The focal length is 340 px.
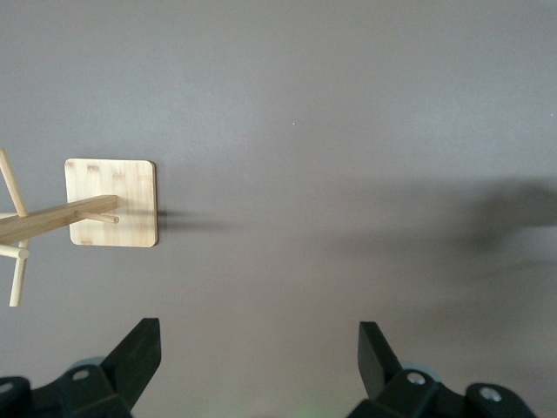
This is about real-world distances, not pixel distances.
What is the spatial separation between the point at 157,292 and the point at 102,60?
0.431m

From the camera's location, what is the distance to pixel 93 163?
604 millimetres

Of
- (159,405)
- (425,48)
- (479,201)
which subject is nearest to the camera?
(425,48)

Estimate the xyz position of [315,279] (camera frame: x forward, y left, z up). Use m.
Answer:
(0.645, -0.065, -0.127)

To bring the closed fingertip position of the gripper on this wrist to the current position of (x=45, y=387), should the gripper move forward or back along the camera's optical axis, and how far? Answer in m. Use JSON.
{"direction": "back", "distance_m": 0.060}

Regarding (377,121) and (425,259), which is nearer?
(377,121)

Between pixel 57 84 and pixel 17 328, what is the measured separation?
484 millimetres

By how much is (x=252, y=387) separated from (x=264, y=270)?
10.03 inches

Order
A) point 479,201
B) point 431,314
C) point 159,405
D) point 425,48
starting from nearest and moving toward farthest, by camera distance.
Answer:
point 425,48 < point 479,201 < point 431,314 < point 159,405

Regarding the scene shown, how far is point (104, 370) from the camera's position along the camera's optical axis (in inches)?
4.55

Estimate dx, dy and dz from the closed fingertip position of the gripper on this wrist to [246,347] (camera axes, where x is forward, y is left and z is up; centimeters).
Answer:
(50.8, 5.9, -20.8)

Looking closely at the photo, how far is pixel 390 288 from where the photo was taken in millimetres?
646

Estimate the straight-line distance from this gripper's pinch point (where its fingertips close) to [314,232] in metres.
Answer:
0.471

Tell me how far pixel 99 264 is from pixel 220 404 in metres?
0.377

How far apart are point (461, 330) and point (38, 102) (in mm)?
898

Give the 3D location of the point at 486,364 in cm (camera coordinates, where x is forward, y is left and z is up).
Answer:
(67.2, -41.4, -30.5)

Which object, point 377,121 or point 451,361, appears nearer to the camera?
point 377,121

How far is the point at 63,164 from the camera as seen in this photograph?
2.011 feet

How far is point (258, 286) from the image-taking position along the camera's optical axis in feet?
2.129

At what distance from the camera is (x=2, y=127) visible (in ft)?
1.977

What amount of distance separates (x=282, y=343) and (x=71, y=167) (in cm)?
51.6

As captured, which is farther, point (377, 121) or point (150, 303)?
point (150, 303)

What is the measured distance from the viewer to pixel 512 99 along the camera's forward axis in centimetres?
58.4

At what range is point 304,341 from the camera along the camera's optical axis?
668 mm

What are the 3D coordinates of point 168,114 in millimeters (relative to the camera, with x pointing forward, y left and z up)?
(595, 200, 174)

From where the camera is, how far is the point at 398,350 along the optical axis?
0.669m

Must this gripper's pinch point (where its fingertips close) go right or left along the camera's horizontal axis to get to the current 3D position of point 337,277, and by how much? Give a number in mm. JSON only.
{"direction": "right", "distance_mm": 117}
